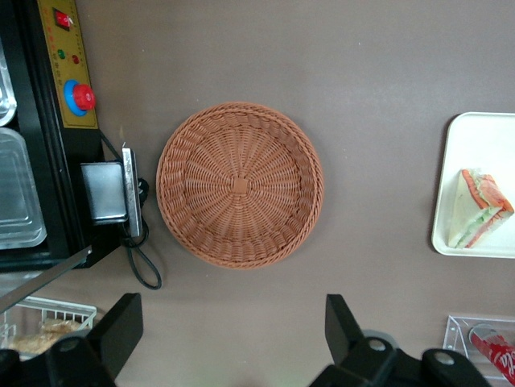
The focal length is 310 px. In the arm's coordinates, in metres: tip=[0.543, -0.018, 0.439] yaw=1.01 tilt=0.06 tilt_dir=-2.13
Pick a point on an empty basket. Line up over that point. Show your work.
Empty basket: at (240, 184)
Where the gripper would land: (265, 188)
Offset right in the picture: about -0.047 m
Offset up in the picture: about 0.008 m
Picture right, in the arm's axes = (cos(yaw), sin(yaw)) = (cos(1.01), sin(1.01)) = (0.532, 0.847)
Picture up, in the arm's axes = (-sin(yaw), cos(yaw)) = (-0.847, 0.532)
Move = offset right * picture right + offset up * picture up = -0.047 * (0.532, 0.847) + 0.008 * (-0.847, 0.532) = (-0.032, -0.036) m
Goal = tip + move = (0.543, -0.018) + (-0.032, -0.036) = (0.511, -0.054) m
Distance to move = sqrt((-0.032)^2 + (-0.036)^2) = 0.048 m
Already lined up (within 0.02 m)? 0.048 >= 0.02, so no
